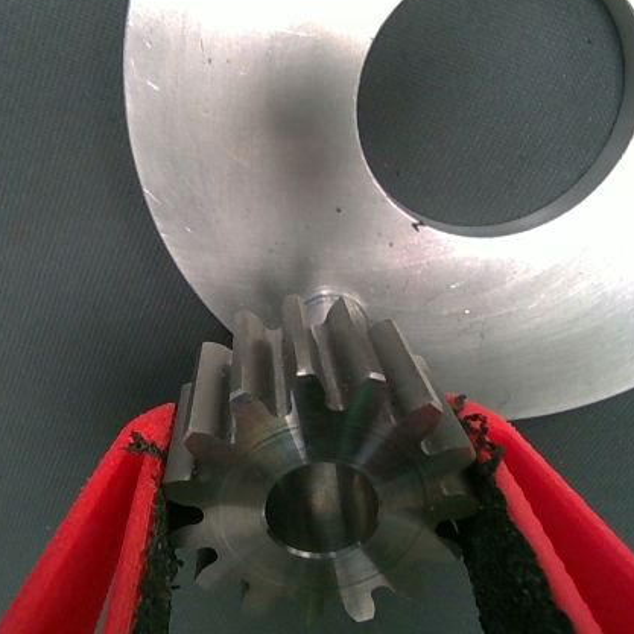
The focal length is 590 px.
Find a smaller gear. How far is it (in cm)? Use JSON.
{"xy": [320, 458], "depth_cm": 7.6}
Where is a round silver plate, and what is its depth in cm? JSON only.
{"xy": [546, 313], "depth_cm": 11.9}
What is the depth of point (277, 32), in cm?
10.3
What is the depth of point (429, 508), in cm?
7.8
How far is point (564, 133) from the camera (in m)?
0.11
